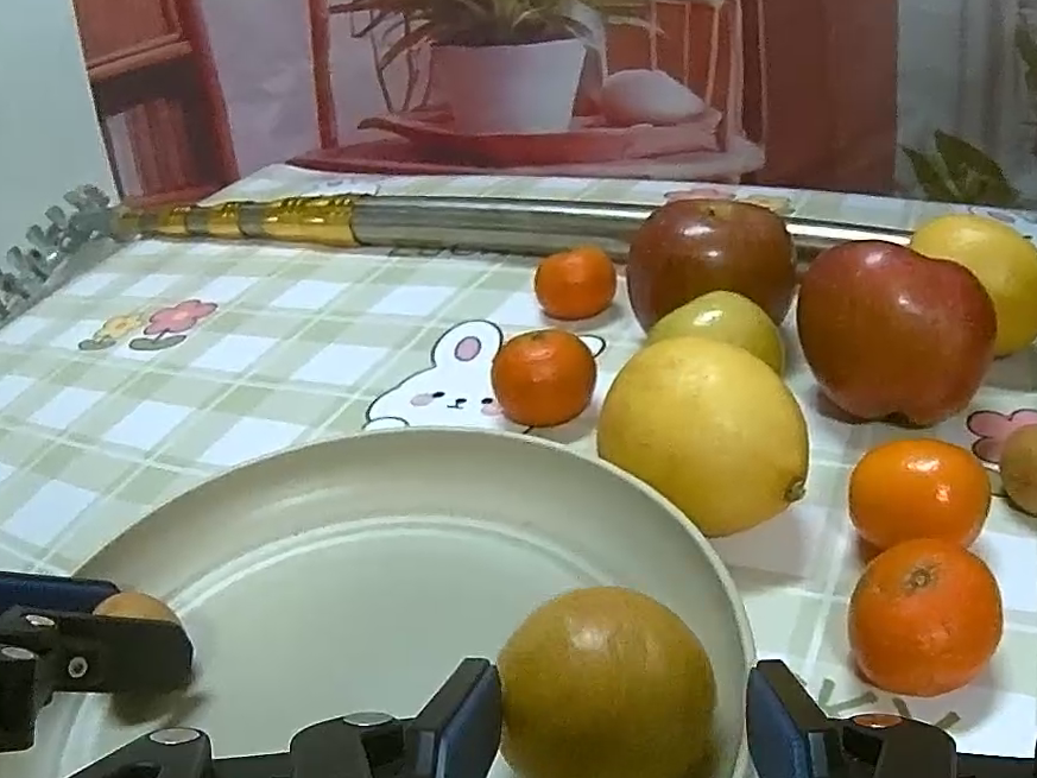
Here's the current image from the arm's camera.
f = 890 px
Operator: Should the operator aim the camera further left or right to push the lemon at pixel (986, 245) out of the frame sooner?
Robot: left
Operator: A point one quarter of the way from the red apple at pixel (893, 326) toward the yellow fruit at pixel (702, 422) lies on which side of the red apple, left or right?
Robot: left
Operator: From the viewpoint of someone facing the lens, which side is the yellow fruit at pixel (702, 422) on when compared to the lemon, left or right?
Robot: right
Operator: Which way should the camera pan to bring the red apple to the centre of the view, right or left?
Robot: right
